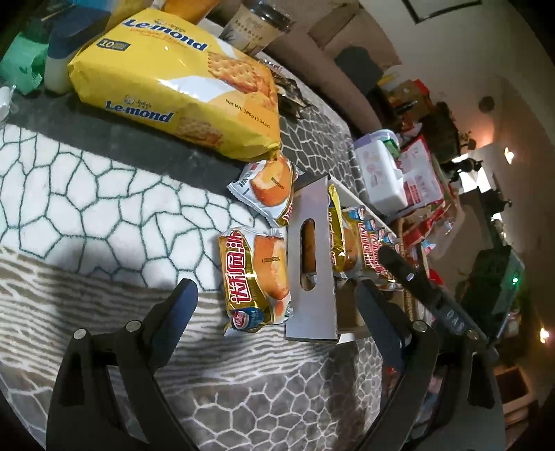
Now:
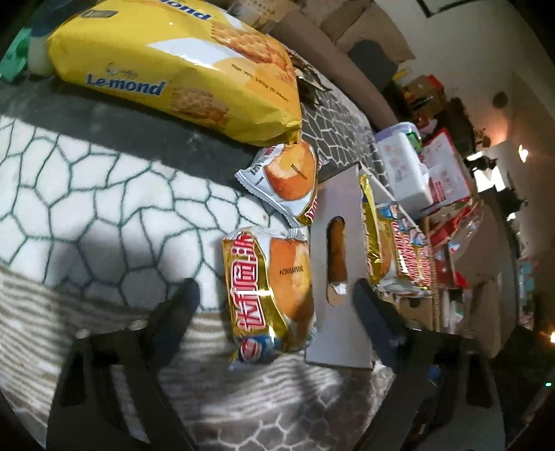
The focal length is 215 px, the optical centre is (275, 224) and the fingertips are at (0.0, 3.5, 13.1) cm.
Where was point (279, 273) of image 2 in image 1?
[261, 261]
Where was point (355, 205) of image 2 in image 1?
[323, 209]
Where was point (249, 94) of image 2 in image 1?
[238, 123]
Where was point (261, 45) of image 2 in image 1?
[249, 74]
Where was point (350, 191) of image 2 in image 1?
[320, 198]
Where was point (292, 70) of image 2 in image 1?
[275, 94]
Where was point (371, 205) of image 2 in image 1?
[337, 209]
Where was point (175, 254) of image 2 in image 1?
[183, 248]
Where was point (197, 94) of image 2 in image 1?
[198, 123]
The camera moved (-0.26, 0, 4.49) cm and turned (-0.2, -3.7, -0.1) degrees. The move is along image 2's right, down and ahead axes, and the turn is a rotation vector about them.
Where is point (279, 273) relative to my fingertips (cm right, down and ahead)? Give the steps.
In image 1: (261, 261)
Lens distortion: small
Corrected for the turn = (261, 261) rotated by (0.2, 3.7, 0.1) degrees = (275, 260)
Disparity in y = 260 - 273 = -13 px
Pixels from centre = 260 - 224 = 36 px
Depth = (focal length * move down - pixels from centre * move ahead) / disparity = (215 * 0 - 36 * 4.49) / (-13) = (0 - 161.64) / (-13) = -161.64 / (-13) = 12.4 cm
Right of the camera = (x - centre x) * depth / focal length = (279 - 275) * 12.4 / 215 = 0.2 cm
Down from the camera = (y - centre y) * depth / focal length = (273 - 224) * 12.4 / 215 = 2.8 cm
Offset = (right, down, depth) - fingertips = (0.2, 2.8, 12.4) - (0.0, 3.5, 13.1) = (0.2, -0.7, -0.7) cm
Would closing now pinch that exact spot? yes
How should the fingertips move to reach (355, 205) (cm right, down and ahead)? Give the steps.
In image 1: (323, 209)
Lens distortion: too large to triangulate
Depth ~ 16.9 cm
Right of the camera ~ 6.6 cm
Down from the camera ~ -1.5 cm
Offset = (right, down, depth) - fingertips = (6.6, -1.5, 16.9) - (0.0, 3.5, 13.1) = (6.6, -5.0, 3.8) cm
Would closing now pinch that exact spot? no
